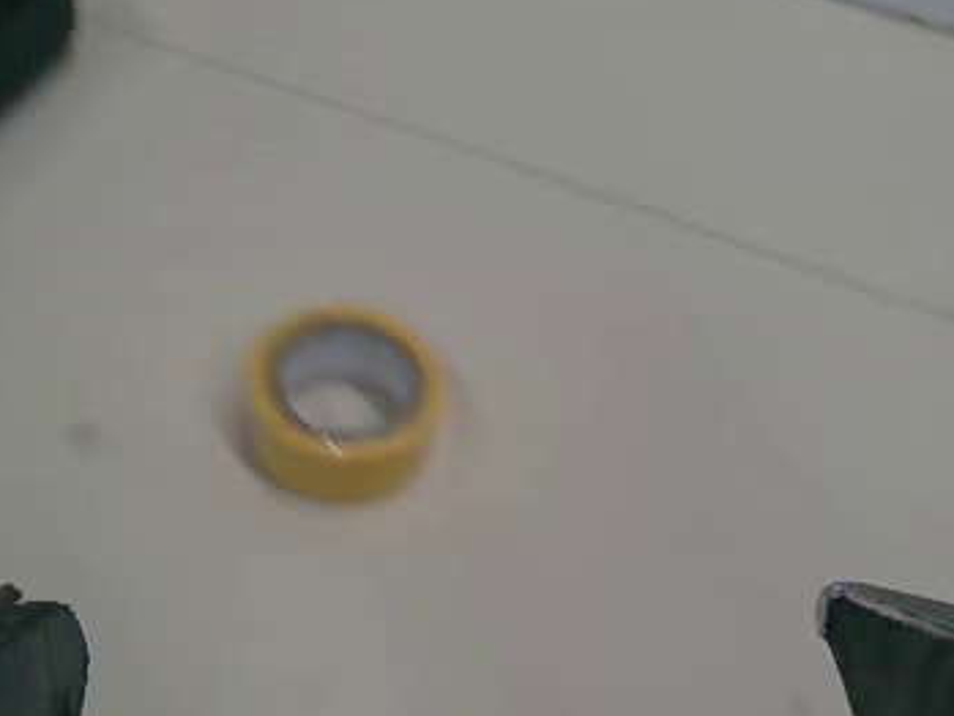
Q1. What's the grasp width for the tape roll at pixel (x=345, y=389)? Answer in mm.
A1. 44mm

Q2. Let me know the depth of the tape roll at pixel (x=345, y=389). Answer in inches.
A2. 10.4in

